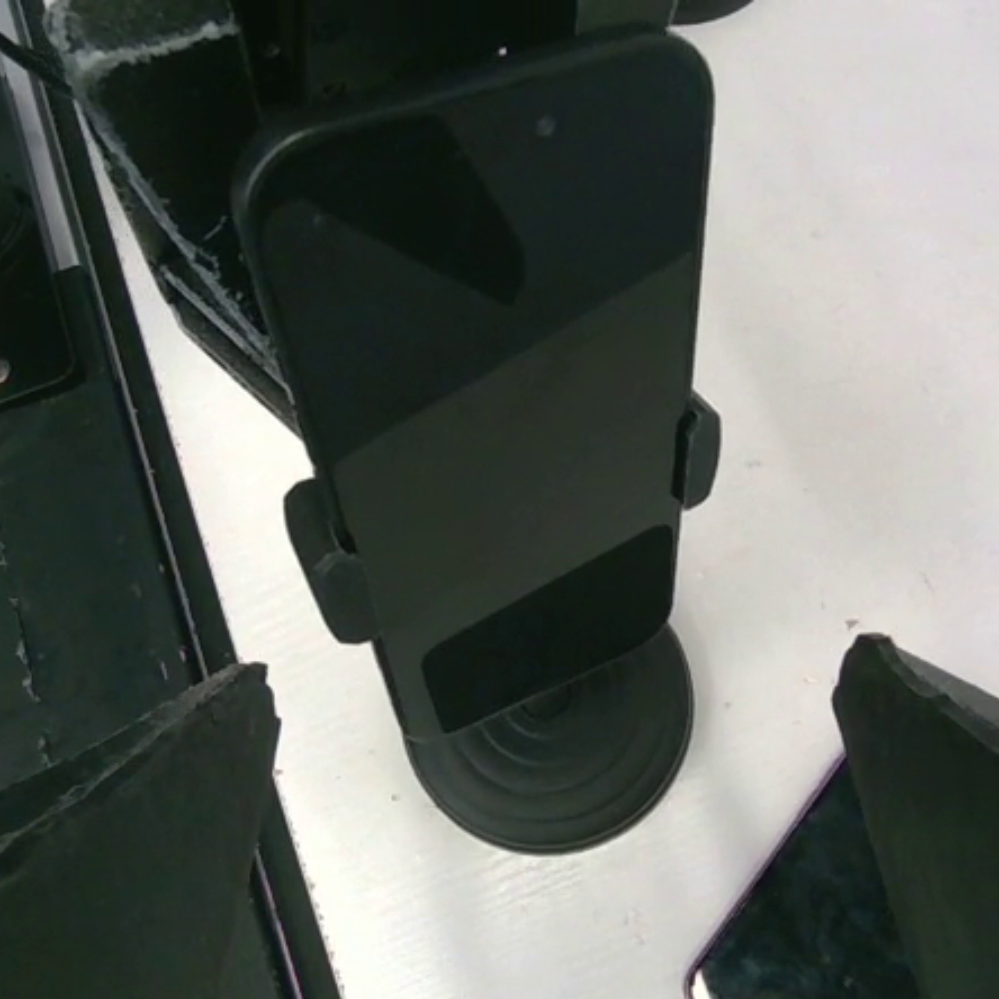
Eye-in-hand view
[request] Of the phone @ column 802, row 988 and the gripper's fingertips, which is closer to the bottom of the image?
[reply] the phone @ column 802, row 988
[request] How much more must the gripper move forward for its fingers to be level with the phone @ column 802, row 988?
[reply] ~14mm
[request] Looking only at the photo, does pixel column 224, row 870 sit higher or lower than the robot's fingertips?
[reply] lower
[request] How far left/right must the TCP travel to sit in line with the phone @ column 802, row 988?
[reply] right 85mm
